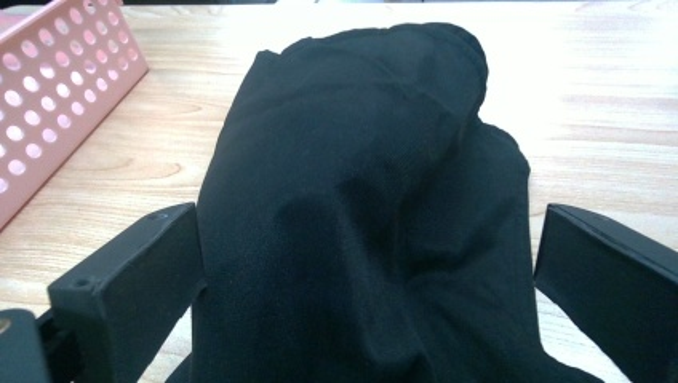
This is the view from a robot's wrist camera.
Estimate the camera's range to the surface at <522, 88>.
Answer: 9.8 inches.
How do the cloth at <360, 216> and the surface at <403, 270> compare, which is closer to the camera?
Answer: The cloth at <360, 216>.
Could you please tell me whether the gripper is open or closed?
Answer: It is open.
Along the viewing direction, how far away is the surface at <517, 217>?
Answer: 7.0 inches.
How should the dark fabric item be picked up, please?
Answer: Pinch a raised fold gently.
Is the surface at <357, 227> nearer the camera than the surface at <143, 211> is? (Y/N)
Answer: Y.
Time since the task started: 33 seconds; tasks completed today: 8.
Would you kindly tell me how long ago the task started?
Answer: 33 seconds ago.
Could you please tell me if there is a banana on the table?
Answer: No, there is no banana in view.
